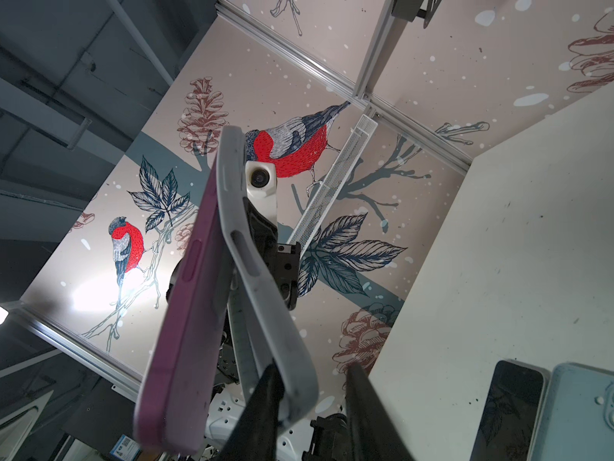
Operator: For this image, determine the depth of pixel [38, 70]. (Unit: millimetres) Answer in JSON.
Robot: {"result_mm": 2154}
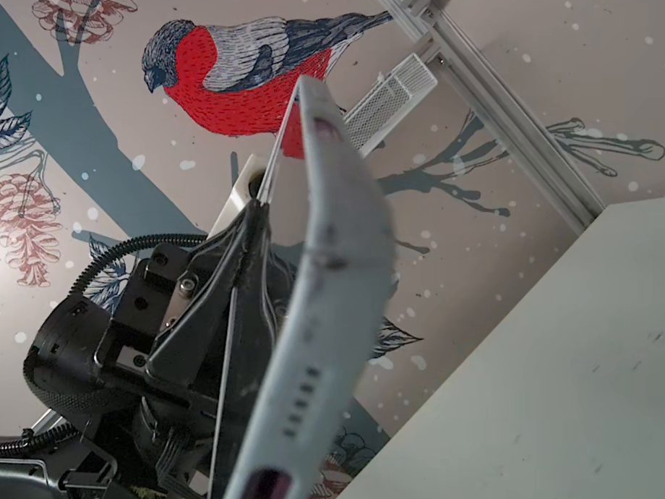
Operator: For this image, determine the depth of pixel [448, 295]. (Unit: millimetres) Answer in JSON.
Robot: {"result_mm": 842}
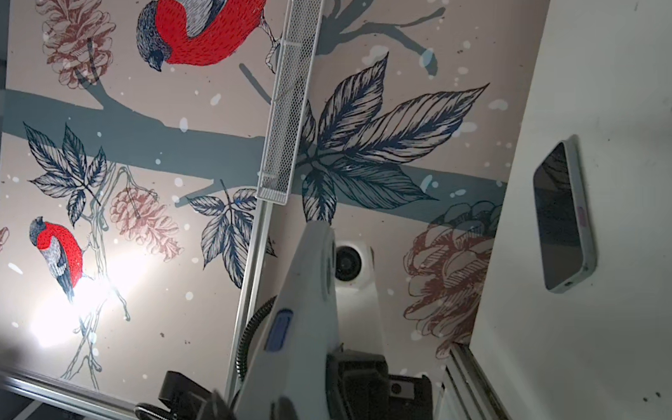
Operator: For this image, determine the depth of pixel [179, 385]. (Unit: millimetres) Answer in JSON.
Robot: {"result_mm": 469}
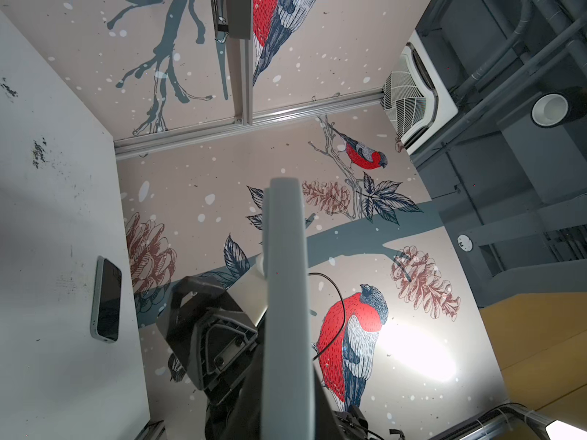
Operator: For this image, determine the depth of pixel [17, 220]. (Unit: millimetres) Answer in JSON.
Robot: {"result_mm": 320}
